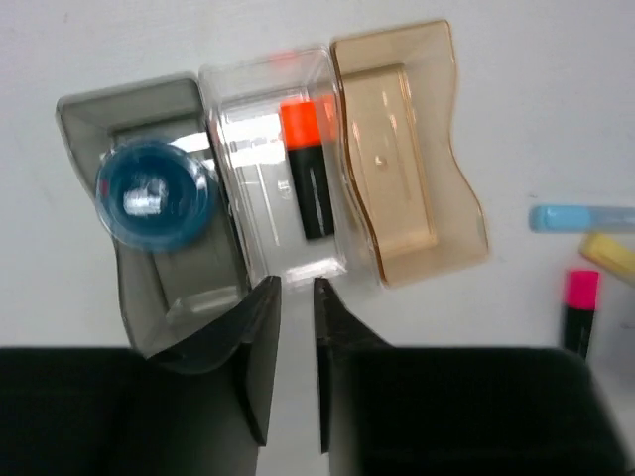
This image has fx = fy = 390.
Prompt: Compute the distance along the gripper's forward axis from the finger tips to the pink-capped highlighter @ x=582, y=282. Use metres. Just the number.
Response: 0.108

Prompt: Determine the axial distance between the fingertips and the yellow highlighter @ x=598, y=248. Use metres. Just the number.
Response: 0.131

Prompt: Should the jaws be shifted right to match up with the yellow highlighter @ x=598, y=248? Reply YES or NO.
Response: YES.

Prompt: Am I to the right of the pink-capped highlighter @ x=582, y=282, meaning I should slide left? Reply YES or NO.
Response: NO.

